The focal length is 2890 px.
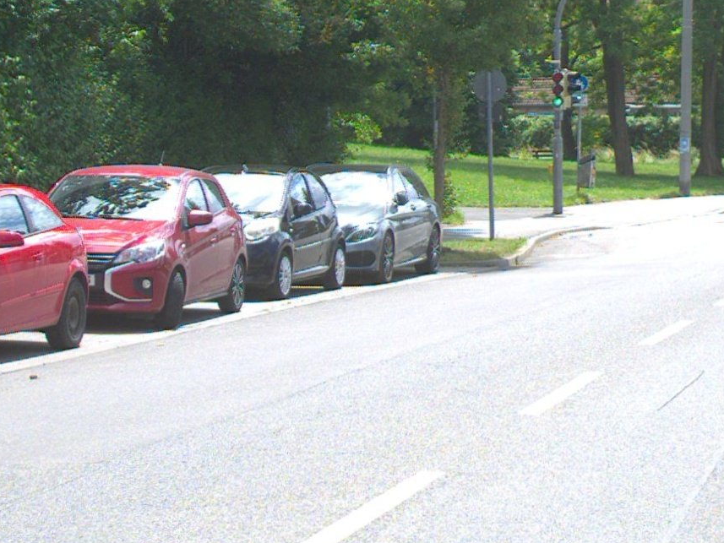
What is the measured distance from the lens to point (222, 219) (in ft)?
90.5

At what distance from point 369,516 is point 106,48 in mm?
26037

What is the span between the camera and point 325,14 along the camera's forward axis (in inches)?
1661

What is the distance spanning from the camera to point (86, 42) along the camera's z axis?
36818 mm

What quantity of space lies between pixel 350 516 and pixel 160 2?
86.2ft

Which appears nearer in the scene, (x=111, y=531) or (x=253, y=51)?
(x=111, y=531)

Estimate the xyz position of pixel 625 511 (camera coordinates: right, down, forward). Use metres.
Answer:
(1.14, 1.03, 12.54)

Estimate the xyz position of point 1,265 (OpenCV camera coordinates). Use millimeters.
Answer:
(-2750, -47, 22084)

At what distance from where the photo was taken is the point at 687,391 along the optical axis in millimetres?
18216

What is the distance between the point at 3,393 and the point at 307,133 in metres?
26.7

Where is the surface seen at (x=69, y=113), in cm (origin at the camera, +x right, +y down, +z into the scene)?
(-362, -194, 3578)

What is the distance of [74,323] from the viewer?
23874 mm

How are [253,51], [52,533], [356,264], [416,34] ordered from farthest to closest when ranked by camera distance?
[416,34], [253,51], [356,264], [52,533]

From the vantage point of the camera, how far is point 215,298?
90.7ft

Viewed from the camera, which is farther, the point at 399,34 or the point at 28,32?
the point at 399,34

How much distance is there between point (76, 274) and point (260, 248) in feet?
18.5

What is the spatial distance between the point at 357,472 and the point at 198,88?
91.5 feet

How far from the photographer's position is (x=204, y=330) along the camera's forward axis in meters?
26.7

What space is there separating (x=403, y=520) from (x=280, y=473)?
192 centimetres

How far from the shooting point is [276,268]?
3136 centimetres

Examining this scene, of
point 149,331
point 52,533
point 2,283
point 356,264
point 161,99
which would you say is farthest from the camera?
point 161,99

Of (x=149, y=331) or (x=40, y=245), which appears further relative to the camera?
(x=149, y=331)

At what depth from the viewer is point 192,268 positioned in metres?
26.7
